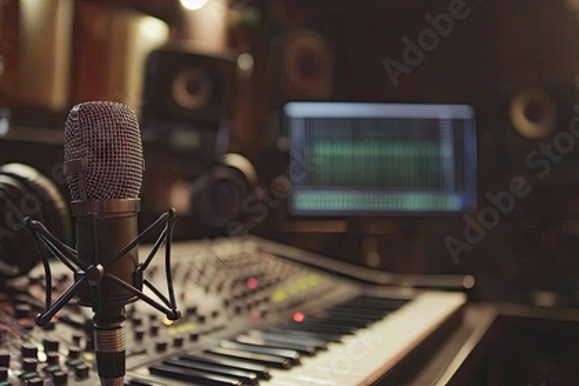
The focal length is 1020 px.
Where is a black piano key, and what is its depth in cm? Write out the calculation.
Location: (229, 363)
Edges: (181, 356), (268, 371)
Size in the image = sqrt((268 - 181)**2 + (371 - 356)**2) = 88 px
Real size ~ 8.0 cm
Distance = focal length * real size / size in the image = 1020 * 8.0 / 88 = 92.7 cm
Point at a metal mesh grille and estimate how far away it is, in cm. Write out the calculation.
Location: (105, 150)
Edges: (95, 102), (113, 197)
Size in the image = sqrt((113 - 95)**2 + (197 - 102)**2) = 97 px
Real size ~ 7.6 cm
Distance = focal length * real size / size in the image = 1020 * 7.6 / 97 = 79.9 cm
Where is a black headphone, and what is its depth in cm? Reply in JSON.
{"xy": [7, 217], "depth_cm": 97.9}
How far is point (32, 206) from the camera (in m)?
0.985
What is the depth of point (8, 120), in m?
1.185
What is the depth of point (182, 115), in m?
1.436
